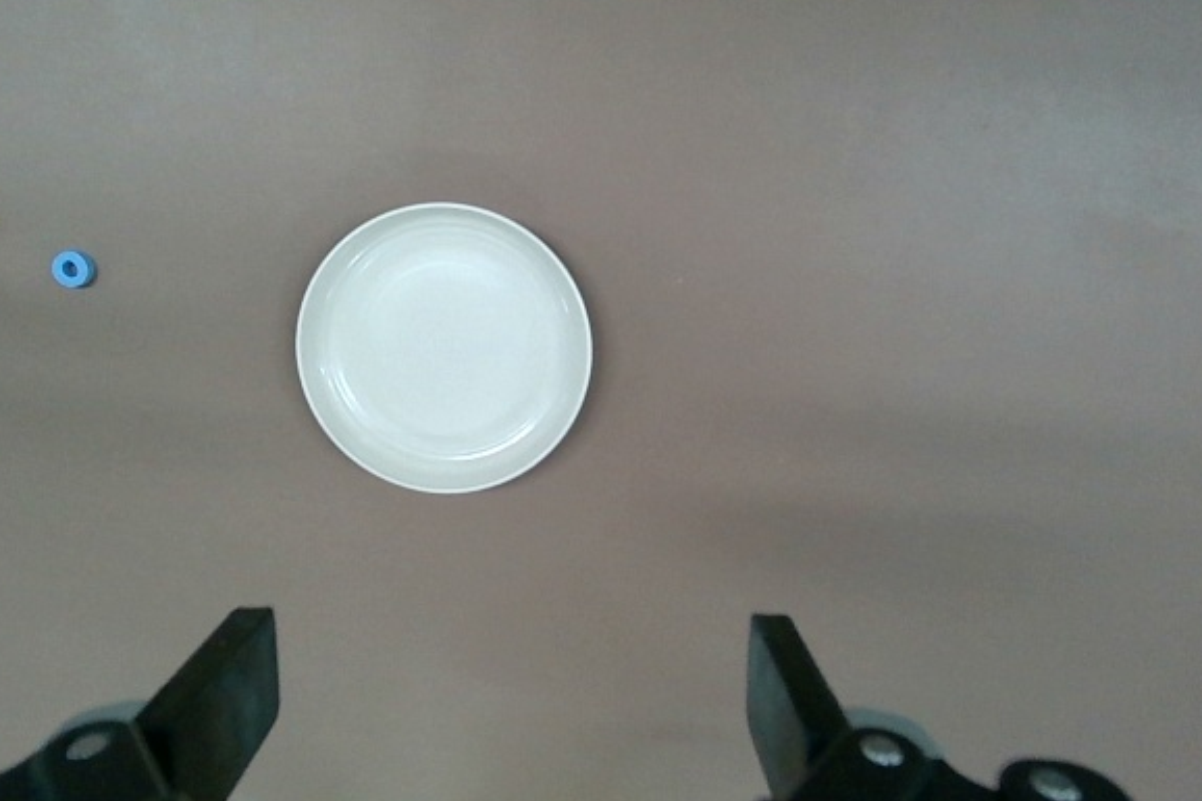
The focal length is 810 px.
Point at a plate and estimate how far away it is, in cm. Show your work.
Location: (446, 325)
Opposite edges: (296, 348), (591, 348)
Size in pixels = 591 − 296 = 295 px
Actual size ≈ 19.9 cm
Distance = focal length × actual size / size in pixels = 810 × 19.9 / 295 = 54.6 cm
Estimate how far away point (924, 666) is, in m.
0.596
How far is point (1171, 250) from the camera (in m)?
0.545
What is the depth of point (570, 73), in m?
0.531
